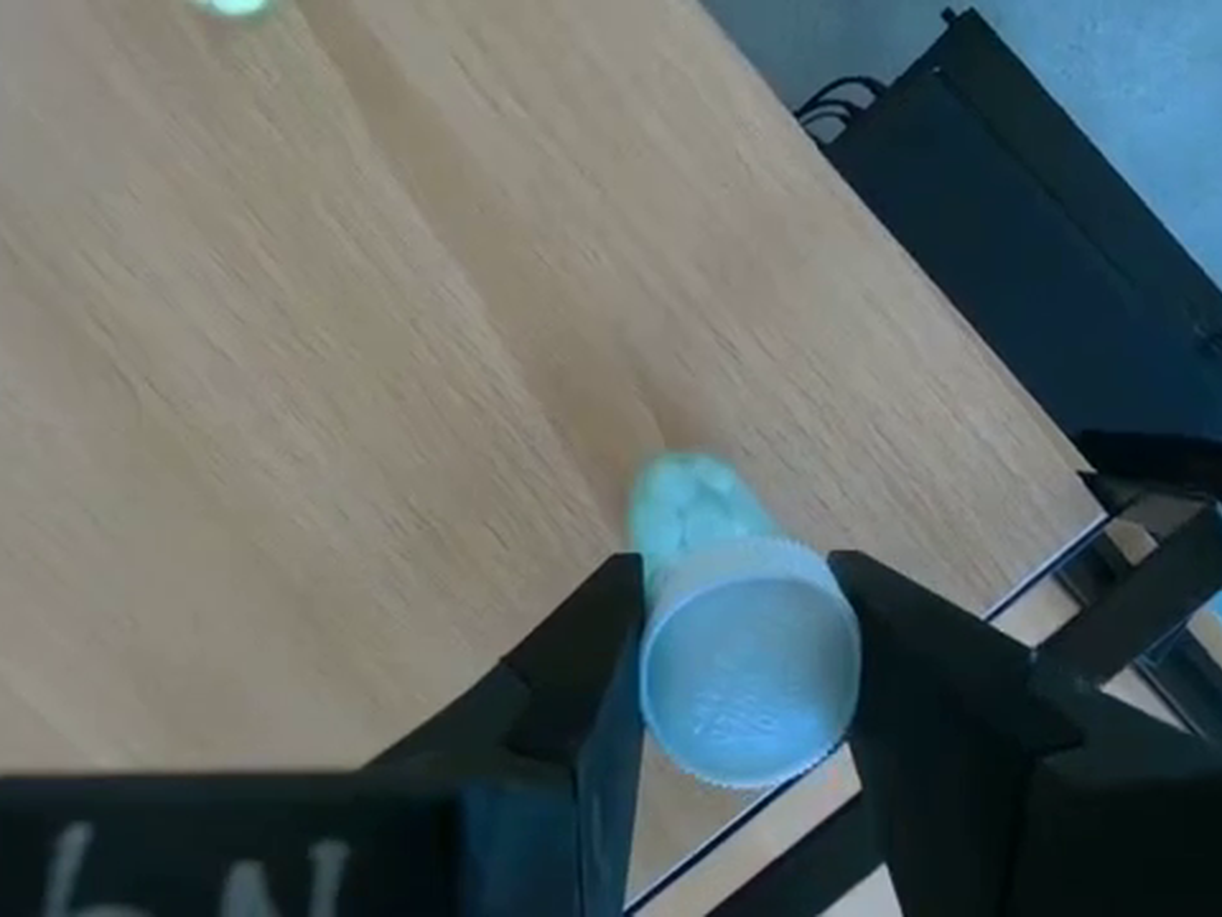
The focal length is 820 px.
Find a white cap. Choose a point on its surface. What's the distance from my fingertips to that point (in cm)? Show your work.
Where the fingertips would meet: at (729, 590), depth ≈ 10.9 cm
White cap: at (747, 673), depth ≈ 8.4 cm
Ahead = object depth - fingertip depth = 8.4 - 10.9 = -2.5 cm
Right of the fingertips ≈ -0.1 cm
Down from the fingertips ≈ 0.4 cm
Distance = sqrt(ahead^2 + right^2 + down^2) = sqrt((-2.5)^2 + (-0.1)^2 + 0.4^2) = 2.5 cm
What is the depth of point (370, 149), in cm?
13.8
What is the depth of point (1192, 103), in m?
1.118
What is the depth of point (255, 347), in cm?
14.1
